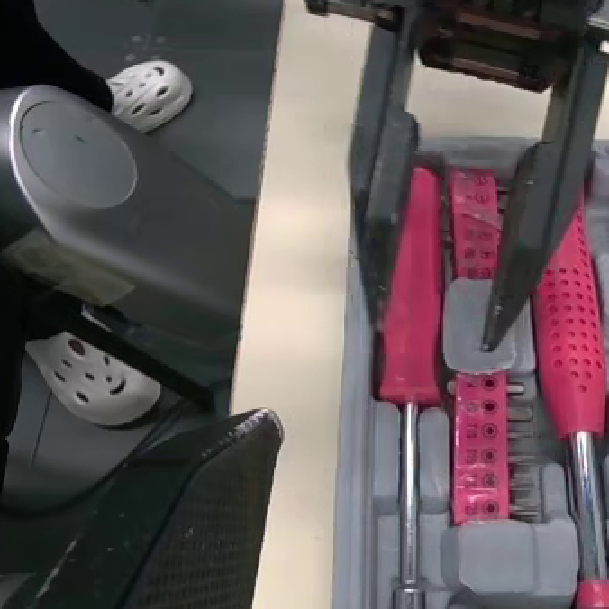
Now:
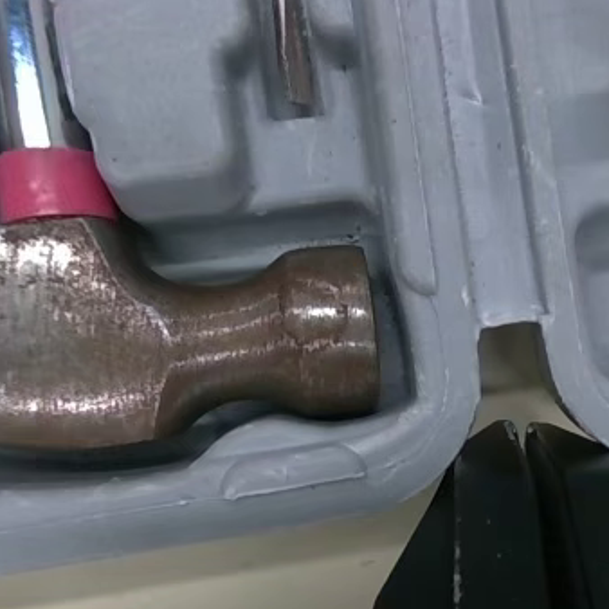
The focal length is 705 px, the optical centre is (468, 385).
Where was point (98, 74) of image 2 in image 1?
out of view
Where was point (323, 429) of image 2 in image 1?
out of view
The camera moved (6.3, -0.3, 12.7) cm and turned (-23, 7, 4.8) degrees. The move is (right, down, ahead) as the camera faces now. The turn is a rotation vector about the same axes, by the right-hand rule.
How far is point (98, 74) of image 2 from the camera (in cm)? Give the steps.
Match in image 1: out of view, so can't triangulate
Estimated depth ~ 7.9 cm
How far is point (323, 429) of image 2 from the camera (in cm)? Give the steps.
Match in image 1: out of view, so can't triangulate
Estimated depth ~ 8.1 cm
